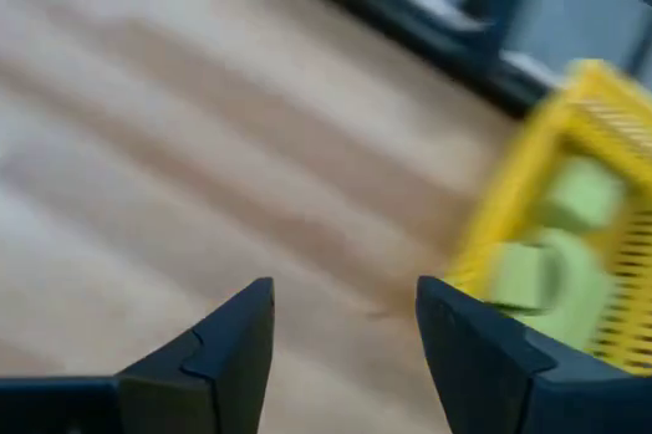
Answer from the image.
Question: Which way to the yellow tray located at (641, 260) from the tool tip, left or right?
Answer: right

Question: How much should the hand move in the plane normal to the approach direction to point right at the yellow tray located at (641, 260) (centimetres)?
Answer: right: 18.1 cm, then down: 4.5 cm

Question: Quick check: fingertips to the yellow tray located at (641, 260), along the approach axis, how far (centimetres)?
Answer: approximately 11.6 cm

